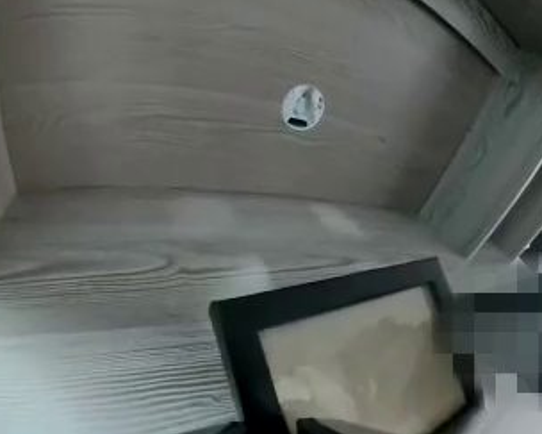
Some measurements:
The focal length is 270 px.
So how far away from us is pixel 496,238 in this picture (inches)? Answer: 20.8
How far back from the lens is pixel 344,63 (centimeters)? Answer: 29.7
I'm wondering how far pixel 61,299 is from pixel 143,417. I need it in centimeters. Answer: 10.2
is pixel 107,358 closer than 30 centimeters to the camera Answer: yes
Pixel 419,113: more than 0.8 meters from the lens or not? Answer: no
